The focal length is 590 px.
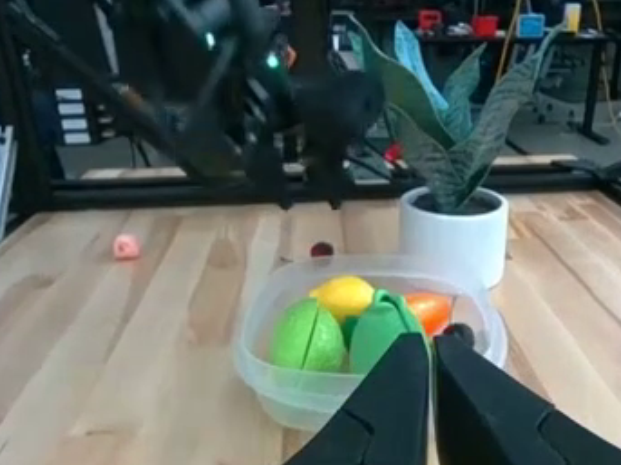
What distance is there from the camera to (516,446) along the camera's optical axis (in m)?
0.063

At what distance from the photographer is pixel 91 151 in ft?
6.062

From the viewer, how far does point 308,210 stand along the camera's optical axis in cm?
72.7

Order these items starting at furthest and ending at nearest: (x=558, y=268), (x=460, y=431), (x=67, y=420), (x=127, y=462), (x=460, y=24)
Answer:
(x=460, y=24), (x=558, y=268), (x=67, y=420), (x=127, y=462), (x=460, y=431)

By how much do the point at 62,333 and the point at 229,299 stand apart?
0.432 feet

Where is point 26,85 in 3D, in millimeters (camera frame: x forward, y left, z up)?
(719, 319, 165)

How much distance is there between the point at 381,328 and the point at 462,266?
207 mm

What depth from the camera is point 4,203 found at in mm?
702

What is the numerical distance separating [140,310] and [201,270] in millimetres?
83

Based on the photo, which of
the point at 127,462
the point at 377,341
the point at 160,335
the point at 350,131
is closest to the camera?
the point at 377,341

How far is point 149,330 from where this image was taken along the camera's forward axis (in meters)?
0.487

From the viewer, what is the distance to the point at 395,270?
1.532 feet

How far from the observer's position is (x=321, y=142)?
1.509ft

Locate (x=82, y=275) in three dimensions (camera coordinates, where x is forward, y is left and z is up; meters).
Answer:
(0.589, 0.214, -0.042)

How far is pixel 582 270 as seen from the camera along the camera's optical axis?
0.534m

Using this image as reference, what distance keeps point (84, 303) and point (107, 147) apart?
4.655ft

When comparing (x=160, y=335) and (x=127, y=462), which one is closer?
(x=127, y=462)

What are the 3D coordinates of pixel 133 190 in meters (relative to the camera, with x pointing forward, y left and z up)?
(0.778, 0.220, 0.051)

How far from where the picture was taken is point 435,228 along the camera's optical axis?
0.493m

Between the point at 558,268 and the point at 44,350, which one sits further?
the point at 558,268

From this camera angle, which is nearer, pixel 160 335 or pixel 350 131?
pixel 350 131

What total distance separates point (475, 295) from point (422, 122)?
0.482 feet

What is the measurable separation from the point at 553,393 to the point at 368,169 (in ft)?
1.530
